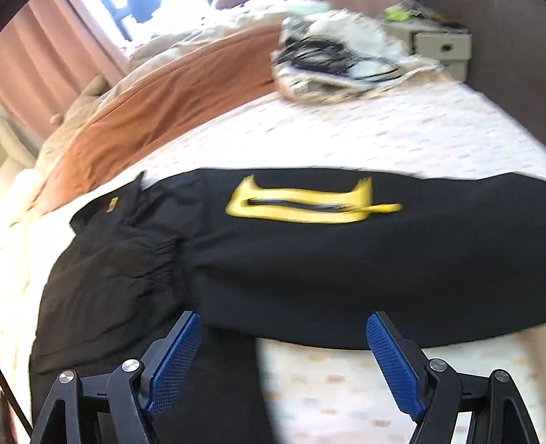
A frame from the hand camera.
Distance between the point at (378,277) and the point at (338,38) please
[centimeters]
About 51.0 centimeters.
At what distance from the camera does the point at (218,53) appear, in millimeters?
About 526 millimeters.
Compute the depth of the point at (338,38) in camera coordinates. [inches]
About 17.2 inches.
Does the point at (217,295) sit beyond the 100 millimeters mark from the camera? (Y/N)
Y.
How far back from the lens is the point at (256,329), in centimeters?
About 20.8 centimeters.
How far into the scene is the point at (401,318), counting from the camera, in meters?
About 0.171 meters.
